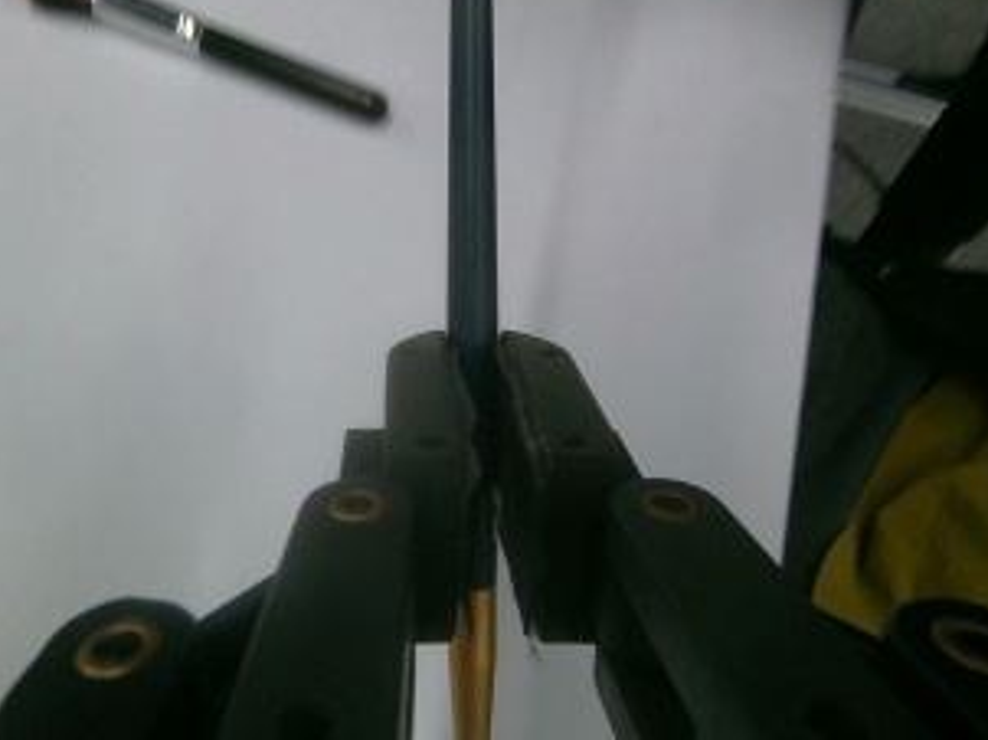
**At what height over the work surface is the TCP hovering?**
I'd estimate 4.3 inches.

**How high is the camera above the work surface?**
The camera is at 8.4 inches.

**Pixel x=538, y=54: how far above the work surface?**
Its height is 0.0 inches.

